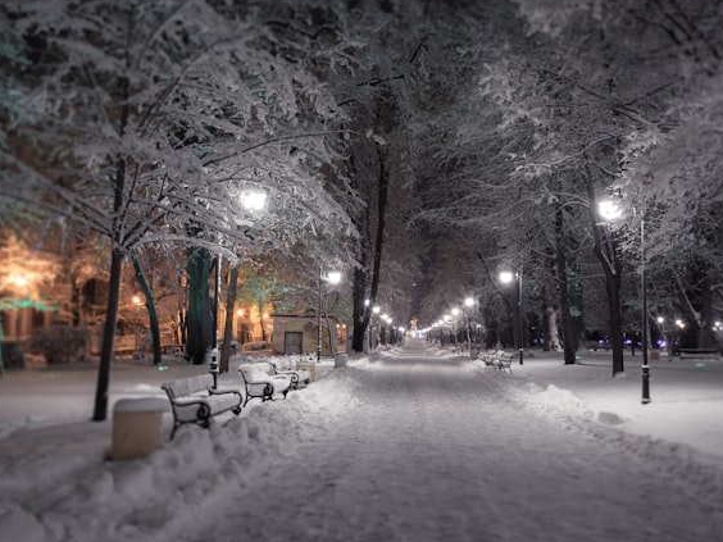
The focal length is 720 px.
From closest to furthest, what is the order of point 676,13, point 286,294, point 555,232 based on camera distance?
point 676,13
point 555,232
point 286,294

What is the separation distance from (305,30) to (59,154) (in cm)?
1135

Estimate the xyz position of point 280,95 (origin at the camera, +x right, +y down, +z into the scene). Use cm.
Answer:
(-152, -335, 1374)

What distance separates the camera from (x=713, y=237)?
26.6 metres

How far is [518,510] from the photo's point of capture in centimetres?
688

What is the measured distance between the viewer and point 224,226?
12.7 meters

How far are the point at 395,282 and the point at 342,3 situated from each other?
34362 mm

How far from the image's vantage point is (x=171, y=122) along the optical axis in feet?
48.5

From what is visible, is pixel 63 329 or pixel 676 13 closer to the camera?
pixel 676 13

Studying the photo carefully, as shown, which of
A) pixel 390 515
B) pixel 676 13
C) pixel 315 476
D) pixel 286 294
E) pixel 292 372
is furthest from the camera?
pixel 286 294

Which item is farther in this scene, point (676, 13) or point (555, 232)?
point (555, 232)

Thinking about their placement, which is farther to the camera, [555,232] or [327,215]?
[555,232]

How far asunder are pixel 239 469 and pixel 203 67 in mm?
6818

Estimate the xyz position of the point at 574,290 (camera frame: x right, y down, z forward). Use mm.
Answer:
(10609, 940, 35024)

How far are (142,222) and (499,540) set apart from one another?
8510 millimetres

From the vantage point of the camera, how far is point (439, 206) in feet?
105

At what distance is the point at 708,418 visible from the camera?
41.2ft

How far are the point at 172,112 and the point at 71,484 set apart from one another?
726cm

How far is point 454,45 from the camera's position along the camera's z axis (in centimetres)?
2535

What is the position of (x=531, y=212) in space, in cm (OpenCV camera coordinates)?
(643, -223, 2667)

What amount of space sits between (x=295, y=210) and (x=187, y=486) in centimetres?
942

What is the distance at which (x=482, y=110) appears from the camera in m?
19.3

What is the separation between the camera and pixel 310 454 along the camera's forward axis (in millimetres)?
10374
